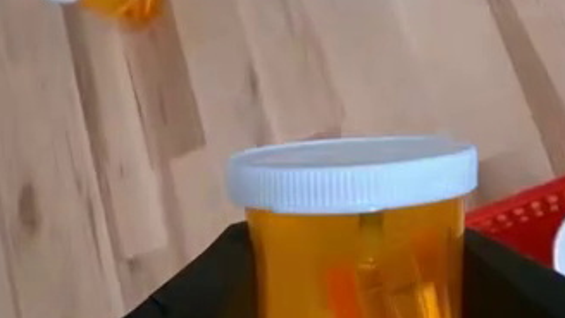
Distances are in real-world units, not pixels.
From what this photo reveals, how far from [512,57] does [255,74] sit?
0.144 meters

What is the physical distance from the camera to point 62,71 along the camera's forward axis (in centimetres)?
39.9

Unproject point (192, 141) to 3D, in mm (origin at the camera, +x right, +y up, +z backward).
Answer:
(-55, 11, -347)

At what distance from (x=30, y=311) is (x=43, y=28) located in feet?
0.660

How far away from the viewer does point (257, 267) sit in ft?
0.308

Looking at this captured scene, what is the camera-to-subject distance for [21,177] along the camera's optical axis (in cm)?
40.7

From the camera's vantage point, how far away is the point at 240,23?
34.0cm

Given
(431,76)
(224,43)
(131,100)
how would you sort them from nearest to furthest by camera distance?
1. (431,76)
2. (224,43)
3. (131,100)

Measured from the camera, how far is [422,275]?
8.5 cm

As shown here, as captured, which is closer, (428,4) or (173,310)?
(173,310)

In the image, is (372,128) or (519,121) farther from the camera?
(372,128)

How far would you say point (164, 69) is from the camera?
0.361m

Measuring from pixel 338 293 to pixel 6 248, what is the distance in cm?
38.4

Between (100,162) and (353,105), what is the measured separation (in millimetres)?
178

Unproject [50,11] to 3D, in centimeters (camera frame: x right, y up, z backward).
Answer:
(-16.7, 10.7, -40.9)

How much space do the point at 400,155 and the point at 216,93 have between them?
262mm

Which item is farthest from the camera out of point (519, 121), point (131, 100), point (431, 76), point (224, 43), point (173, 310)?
point (131, 100)

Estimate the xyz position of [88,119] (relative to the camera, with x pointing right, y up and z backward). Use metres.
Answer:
(-0.131, 0.027, -0.385)

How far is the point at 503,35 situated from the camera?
273mm

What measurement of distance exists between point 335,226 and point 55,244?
34.7 centimetres

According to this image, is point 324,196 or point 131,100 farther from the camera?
point 131,100

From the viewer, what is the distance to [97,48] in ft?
1.270

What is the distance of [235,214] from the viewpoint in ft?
1.082
